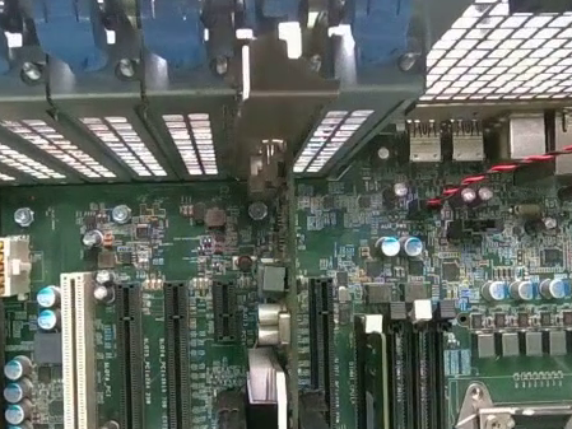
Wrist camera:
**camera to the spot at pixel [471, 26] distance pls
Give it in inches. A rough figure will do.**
5

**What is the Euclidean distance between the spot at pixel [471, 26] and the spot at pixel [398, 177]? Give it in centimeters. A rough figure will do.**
10

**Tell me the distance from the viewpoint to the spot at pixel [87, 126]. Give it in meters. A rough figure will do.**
0.13

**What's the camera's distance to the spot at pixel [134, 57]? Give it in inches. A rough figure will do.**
4

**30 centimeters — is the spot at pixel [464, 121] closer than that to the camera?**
Yep

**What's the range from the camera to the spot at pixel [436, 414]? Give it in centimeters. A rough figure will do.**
21

